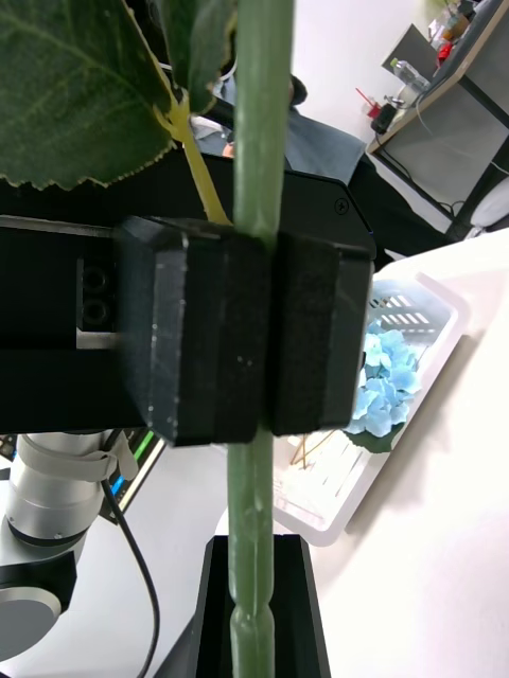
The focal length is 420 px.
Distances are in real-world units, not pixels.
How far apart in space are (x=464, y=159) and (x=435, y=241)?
0.898 metres

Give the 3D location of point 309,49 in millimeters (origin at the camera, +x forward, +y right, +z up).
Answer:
(2280, 332, 1613)

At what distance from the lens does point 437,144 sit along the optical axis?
232.9 centimetres

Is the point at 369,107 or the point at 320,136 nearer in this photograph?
the point at 320,136

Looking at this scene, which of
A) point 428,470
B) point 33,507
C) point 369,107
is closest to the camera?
point 33,507

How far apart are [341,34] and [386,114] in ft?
1.765

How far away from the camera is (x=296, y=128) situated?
1727 millimetres

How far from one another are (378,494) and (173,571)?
2.237 metres

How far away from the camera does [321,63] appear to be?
2.301 metres

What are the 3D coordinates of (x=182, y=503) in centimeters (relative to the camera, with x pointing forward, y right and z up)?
(233.7, -37.2, -92.0)

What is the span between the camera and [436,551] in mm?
397

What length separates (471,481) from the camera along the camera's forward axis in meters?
0.410

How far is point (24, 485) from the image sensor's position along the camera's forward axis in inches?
11.52

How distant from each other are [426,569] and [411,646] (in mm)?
66

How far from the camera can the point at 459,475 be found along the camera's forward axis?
1.400ft

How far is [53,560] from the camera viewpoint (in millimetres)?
314

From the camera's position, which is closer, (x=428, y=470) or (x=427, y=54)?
(x=428, y=470)

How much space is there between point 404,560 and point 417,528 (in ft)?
0.116

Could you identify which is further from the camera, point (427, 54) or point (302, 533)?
point (427, 54)

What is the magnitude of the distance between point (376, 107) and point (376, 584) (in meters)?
2.532

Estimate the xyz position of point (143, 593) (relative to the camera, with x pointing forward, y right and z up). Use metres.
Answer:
(2.179, -0.556, -1.340)

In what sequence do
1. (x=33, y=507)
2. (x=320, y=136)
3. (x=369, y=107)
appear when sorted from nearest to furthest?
1. (x=33, y=507)
2. (x=320, y=136)
3. (x=369, y=107)

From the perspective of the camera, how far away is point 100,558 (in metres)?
2.112
